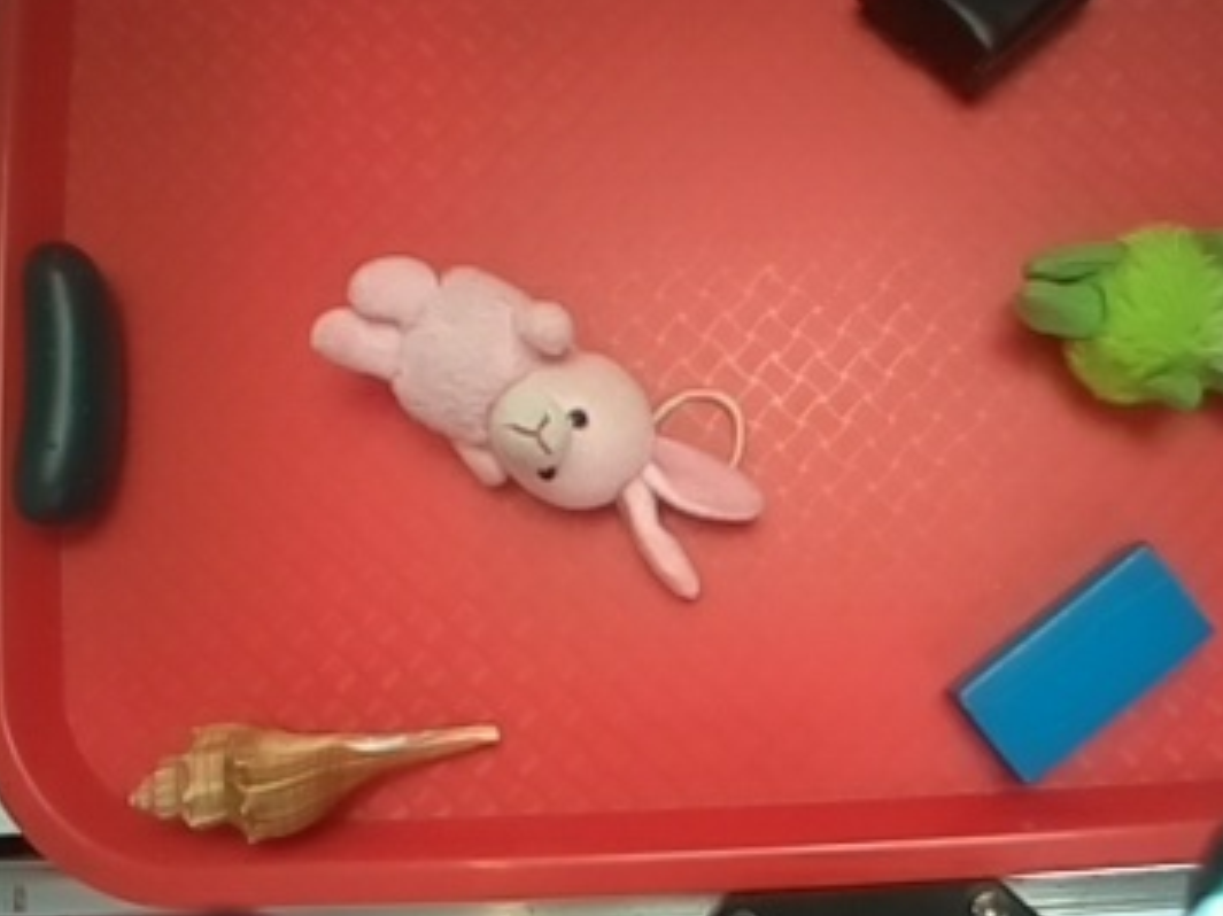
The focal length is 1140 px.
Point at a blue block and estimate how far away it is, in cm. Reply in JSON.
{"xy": [1083, 659], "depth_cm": 28.4}
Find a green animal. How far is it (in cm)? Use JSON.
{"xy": [1176, 315], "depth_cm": 26.5}
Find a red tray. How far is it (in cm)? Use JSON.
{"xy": [766, 855], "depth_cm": 28.3}
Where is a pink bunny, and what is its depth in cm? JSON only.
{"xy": [511, 408], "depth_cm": 26.5}
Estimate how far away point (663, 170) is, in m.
0.302
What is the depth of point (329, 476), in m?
0.298
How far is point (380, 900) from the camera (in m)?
0.286
